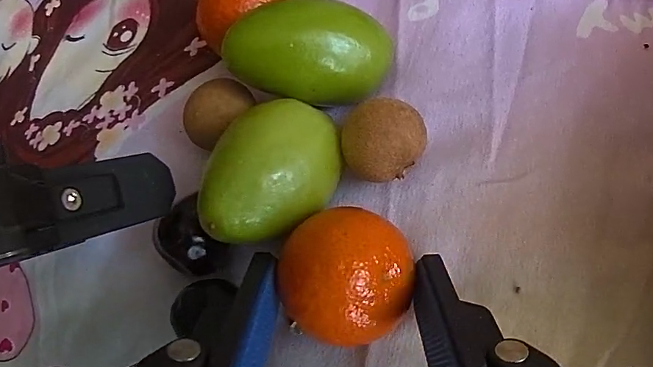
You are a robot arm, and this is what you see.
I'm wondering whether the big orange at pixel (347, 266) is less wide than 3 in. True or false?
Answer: true
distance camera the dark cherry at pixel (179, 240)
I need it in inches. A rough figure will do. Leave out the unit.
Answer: 5
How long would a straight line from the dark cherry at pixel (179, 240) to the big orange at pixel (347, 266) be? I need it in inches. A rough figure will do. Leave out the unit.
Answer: 2
